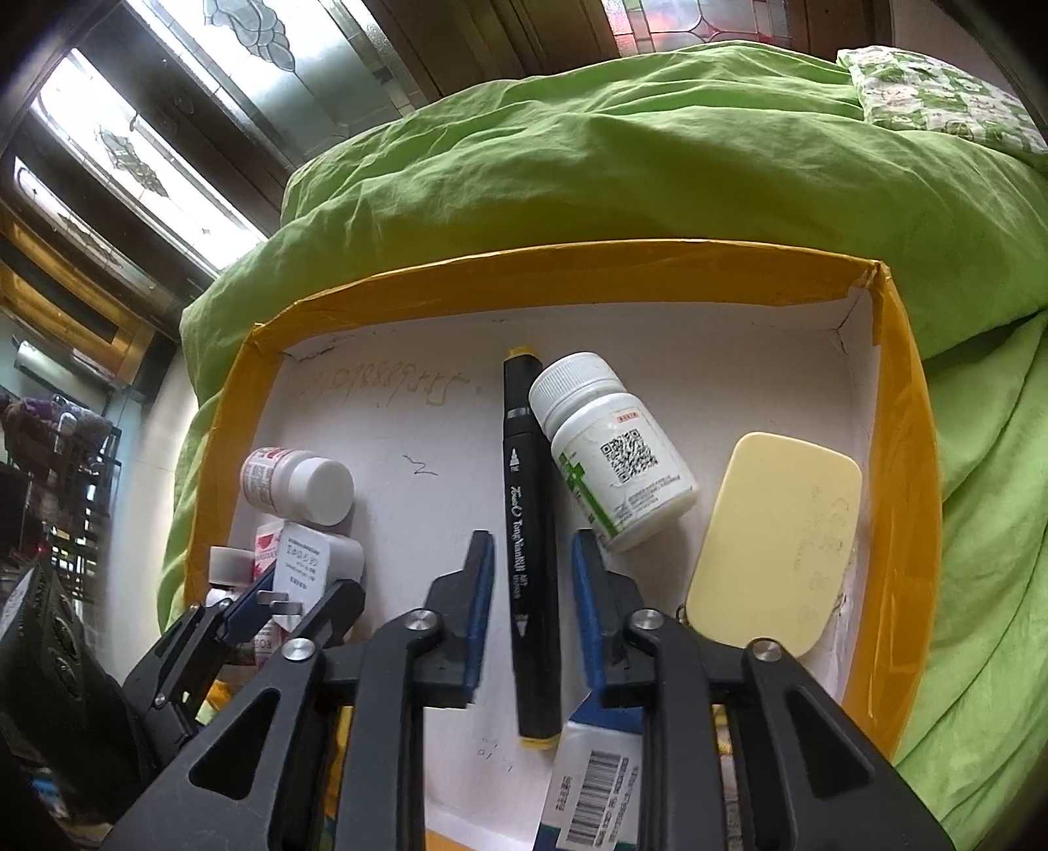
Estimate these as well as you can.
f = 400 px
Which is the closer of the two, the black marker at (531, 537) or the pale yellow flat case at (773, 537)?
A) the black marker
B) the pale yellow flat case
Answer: B
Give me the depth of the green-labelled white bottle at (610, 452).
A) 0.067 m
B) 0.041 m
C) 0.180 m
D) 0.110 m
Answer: D
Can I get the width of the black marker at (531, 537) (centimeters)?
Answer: 1.6 cm
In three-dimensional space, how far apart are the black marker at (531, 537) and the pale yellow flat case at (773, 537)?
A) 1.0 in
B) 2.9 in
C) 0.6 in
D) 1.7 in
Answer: B
